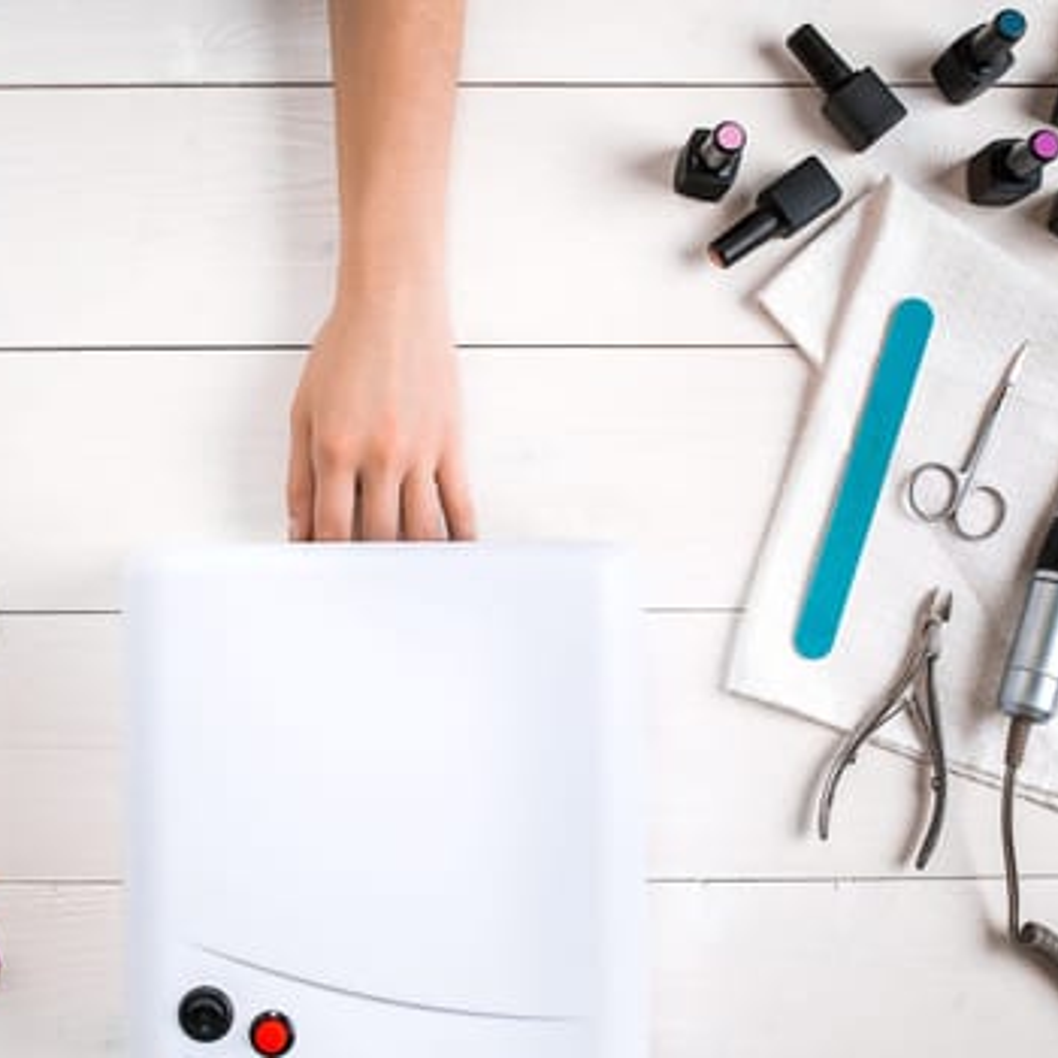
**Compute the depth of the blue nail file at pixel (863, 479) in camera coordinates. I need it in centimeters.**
Roughly 84.7 centimeters from the viewpoint.

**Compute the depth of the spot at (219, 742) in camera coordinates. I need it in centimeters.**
Roughly 71.2 centimeters from the viewpoint.

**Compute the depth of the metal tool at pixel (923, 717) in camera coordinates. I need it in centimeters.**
Roughly 84.4 centimeters from the viewpoint.

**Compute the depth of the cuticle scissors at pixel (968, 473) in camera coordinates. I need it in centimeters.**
Roughly 84.6 centimeters from the viewpoint.

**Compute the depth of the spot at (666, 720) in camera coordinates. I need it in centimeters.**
Roughly 85.2 centimeters from the viewpoint.

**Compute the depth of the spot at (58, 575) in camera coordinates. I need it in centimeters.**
Roughly 85.5 centimeters from the viewpoint.

